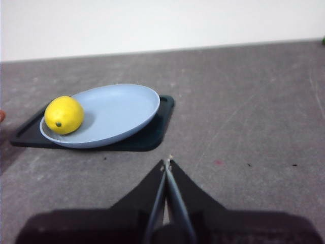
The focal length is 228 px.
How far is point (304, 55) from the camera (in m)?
0.57
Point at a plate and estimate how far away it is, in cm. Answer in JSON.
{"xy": [119, 109], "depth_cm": 42.6}
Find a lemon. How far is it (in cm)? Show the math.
Location: (64, 115)
Endpoints: (50, 129), (78, 101)
Size in the image = sqrt((78 - 50)^2 + (129 - 101)^2) = 40 px
Physical size: about 6.1 cm
Distance = focal length * physical size / size in the image = 228 * 6.1 / 40 = 34.8 cm
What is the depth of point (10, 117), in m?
0.48
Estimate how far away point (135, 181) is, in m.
0.29
